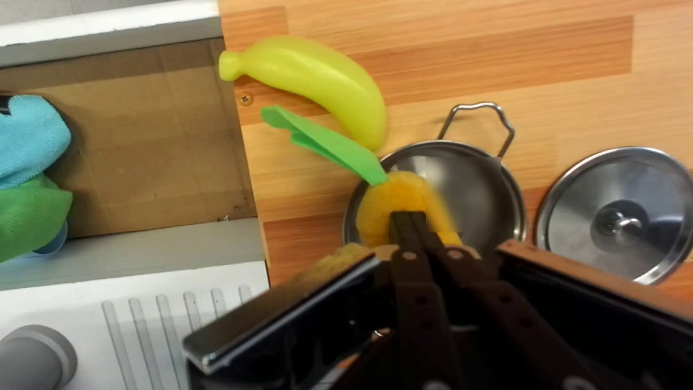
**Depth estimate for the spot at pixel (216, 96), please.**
Looks like 324 millimetres.

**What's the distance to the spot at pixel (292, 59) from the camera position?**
It's roughly 206 millimetres from the lens.

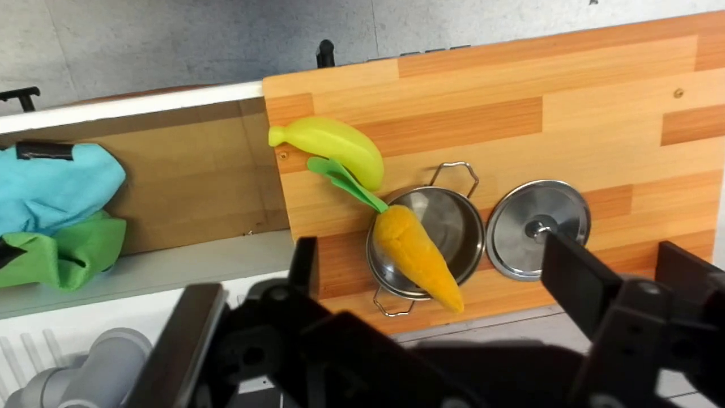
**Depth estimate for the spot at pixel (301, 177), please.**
Looks like 349 millimetres.

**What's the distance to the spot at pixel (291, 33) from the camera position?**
It's roughly 863 millimetres from the lens.

